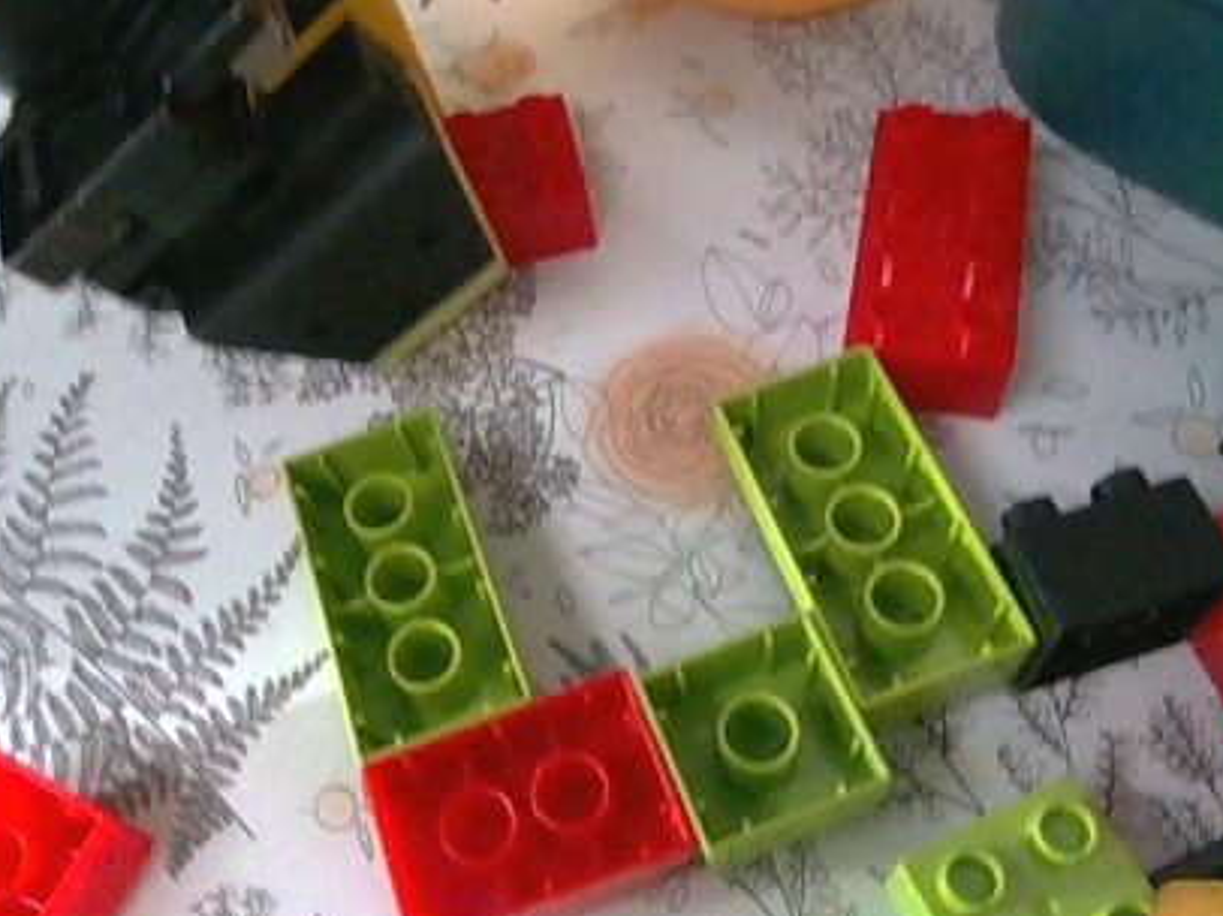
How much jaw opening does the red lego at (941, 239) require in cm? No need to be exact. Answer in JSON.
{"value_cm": 3}
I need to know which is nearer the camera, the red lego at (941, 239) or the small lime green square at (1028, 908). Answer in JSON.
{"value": "small lime green square"}
